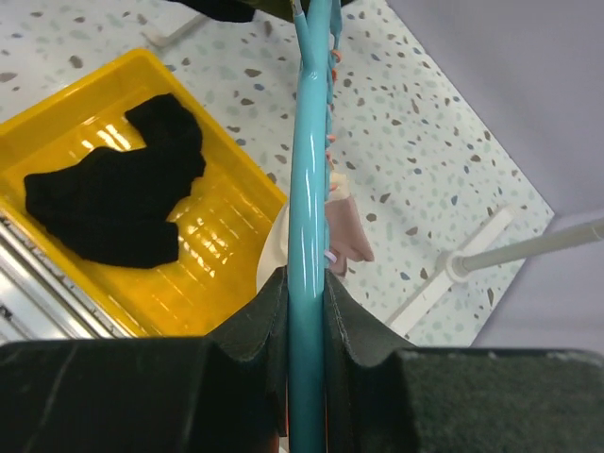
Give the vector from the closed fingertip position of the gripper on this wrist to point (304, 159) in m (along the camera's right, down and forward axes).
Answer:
(0.000, -0.044, -0.018)

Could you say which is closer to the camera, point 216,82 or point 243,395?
point 243,395

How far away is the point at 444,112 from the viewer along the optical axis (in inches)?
28.03

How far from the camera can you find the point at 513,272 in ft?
2.281

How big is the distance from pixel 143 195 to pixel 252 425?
424mm

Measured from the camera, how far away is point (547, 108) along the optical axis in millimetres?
649

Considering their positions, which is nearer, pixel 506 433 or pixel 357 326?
pixel 506 433

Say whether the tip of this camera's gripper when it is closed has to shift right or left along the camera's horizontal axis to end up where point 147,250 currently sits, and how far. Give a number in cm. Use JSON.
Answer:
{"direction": "left", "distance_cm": 19.2}

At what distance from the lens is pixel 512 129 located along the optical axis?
717mm

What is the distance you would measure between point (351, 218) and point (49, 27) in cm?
48.8

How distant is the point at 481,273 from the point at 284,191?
1.274ft

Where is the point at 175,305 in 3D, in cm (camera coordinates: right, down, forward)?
(-17.2, 9.3, 47.3)

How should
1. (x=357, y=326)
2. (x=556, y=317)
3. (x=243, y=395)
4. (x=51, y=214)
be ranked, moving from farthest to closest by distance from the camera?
1. (x=556, y=317)
2. (x=51, y=214)
3. (x=357, y=326)
4. (x=243, y=395)

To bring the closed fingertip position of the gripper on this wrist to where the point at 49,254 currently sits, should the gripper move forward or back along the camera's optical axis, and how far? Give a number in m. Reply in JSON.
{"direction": "forward", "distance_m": 0.230}

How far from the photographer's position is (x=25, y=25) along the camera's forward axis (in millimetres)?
476

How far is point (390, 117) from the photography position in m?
0.662

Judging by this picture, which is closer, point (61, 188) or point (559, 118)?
point (61, 188)

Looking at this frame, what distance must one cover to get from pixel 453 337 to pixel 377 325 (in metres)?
0.596

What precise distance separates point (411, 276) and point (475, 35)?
442mm

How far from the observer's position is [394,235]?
616mm

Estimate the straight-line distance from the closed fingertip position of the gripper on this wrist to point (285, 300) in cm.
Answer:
4.0

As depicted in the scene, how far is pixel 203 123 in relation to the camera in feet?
1.564

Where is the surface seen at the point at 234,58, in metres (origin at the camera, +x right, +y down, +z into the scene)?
(-0.117, -0.271, 0.574)

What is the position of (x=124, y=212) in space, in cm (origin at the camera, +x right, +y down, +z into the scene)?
(-21.4, -2.2, 42.5)

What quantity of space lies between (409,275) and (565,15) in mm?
457

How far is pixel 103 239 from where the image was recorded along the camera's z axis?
1.365ft

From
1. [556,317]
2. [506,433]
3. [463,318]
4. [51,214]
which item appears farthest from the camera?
[463,318]
